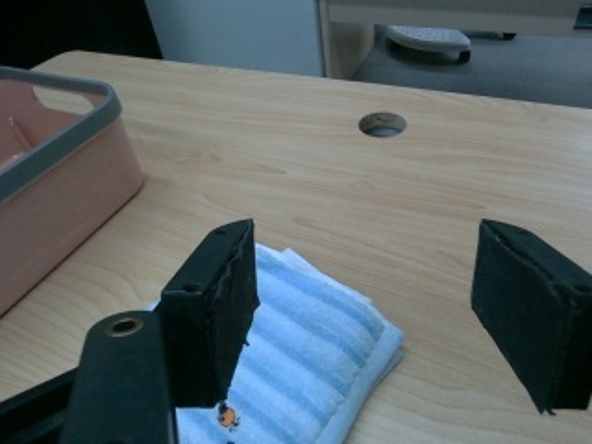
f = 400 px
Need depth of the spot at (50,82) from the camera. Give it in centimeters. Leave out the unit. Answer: 37.3
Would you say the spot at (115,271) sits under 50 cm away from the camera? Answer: yes
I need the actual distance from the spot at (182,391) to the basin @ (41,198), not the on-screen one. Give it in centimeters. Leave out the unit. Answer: 27.5
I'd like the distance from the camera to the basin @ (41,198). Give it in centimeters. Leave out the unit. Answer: 29.4
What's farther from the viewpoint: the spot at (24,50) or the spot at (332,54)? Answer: spot at (332,54)
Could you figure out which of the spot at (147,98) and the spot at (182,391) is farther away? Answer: spot at (147,98)
